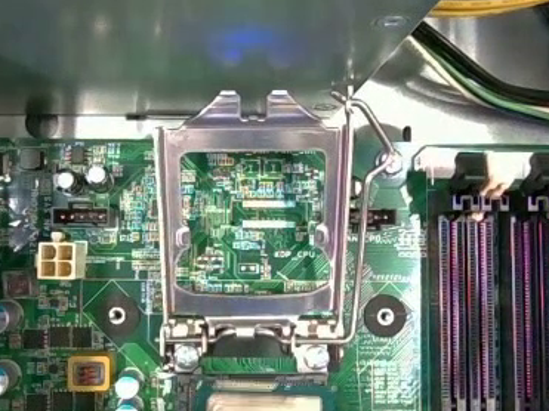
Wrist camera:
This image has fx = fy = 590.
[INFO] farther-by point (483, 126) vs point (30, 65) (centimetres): 6.1
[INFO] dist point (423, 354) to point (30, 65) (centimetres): 12.8
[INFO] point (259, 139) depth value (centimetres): 14.3
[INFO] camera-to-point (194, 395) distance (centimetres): 15.8
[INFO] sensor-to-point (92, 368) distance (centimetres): 15.3
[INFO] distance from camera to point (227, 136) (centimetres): 14.1
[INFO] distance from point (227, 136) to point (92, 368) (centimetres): 7.2
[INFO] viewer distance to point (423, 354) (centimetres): 16.8
